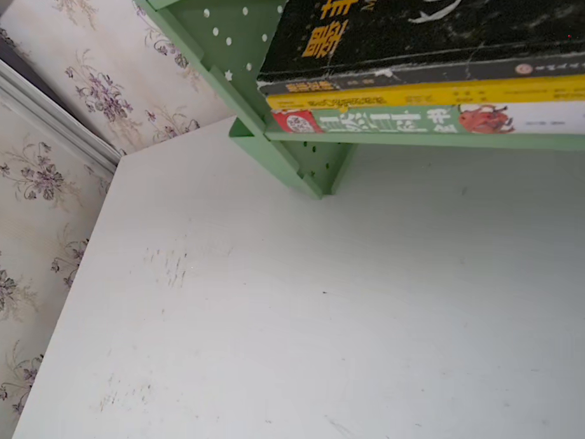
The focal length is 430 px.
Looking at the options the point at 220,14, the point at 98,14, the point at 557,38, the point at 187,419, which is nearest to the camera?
the point at 557,38

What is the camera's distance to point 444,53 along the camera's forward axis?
0.245 meters

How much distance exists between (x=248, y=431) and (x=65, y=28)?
0.634 meters

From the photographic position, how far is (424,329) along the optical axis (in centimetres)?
37.7

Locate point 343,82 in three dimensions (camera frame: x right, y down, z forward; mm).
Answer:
(27, -79, 286)

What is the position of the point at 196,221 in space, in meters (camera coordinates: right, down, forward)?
(-0.138, 0.003, 0.595)

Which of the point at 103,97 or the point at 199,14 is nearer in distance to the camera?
the point at 199,14

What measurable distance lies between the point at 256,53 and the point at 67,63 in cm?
50.2

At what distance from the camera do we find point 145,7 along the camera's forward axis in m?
0.290

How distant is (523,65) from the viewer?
0.738 ft

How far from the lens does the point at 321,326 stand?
1.377 feet

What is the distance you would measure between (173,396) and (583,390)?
350 millimetres

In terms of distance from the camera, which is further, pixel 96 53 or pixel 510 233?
pixel 96 53

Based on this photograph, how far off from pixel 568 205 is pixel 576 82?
6.94 inches

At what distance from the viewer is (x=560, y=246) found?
36.2 centimetres

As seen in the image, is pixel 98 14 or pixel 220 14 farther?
pixel 98 14

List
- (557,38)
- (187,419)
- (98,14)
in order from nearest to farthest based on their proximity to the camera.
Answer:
(557,38) → (187,419) → (98,14)

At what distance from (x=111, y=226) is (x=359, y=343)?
50.3 centimetres

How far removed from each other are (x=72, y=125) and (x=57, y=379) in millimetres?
455

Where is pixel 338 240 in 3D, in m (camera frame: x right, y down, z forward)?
(0.040, 0.020, 0.457)

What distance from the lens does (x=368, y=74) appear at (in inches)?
10.65

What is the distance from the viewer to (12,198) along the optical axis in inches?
27.04

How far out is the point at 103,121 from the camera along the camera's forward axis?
796 mm
